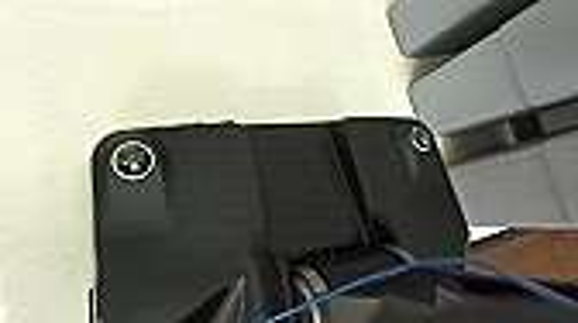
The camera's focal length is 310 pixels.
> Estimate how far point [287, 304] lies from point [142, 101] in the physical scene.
58.2 cm.
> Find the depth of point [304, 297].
38.6 cm.
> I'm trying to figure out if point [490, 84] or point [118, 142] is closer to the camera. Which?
Point [118, 142].
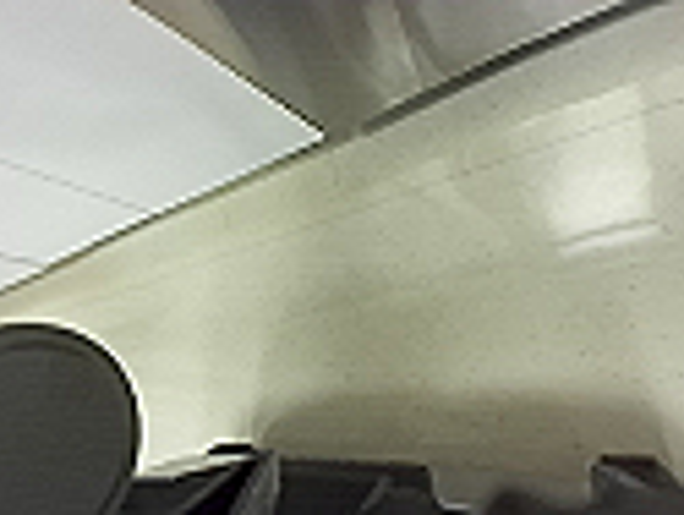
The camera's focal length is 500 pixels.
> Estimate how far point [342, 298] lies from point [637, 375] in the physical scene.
45.3 cm.
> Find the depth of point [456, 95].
79.1 cm.
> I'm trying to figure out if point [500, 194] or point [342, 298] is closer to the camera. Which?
Point [500, 194].
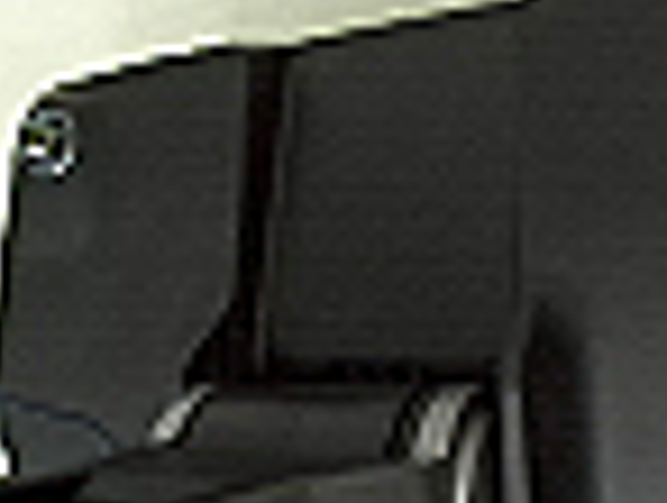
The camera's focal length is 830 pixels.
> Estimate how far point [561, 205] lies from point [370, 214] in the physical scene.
14.3 cm.
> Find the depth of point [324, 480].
31.4 cm.
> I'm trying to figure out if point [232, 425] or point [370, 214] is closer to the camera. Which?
Point [232, 425].
